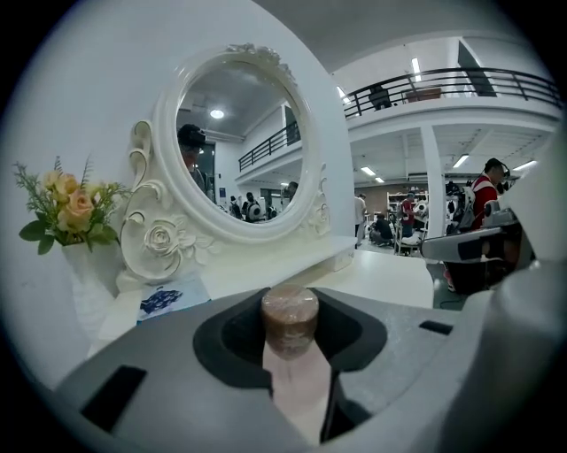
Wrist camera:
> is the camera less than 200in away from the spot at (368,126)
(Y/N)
Y
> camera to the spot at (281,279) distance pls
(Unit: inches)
It's 10.0in away.
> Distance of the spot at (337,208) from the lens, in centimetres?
I'd estimate 66.6cm.
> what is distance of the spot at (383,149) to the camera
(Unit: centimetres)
The depth is 260.3cm.
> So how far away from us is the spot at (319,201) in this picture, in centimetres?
It's 51.7cm away.
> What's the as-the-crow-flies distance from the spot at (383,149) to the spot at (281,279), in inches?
About 154.3in apart.
